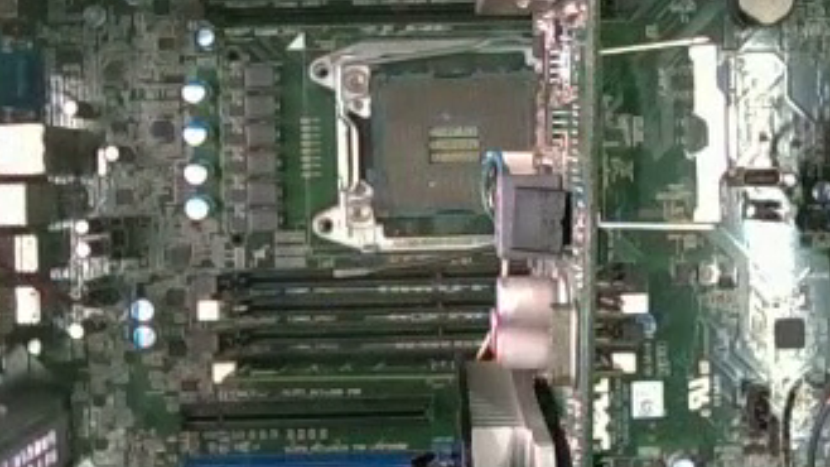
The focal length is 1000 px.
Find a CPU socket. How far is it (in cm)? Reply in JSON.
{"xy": [425, 104], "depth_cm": 35.7}
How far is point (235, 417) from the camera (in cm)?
35.8
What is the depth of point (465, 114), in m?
0.357
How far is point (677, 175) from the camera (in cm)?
36.0
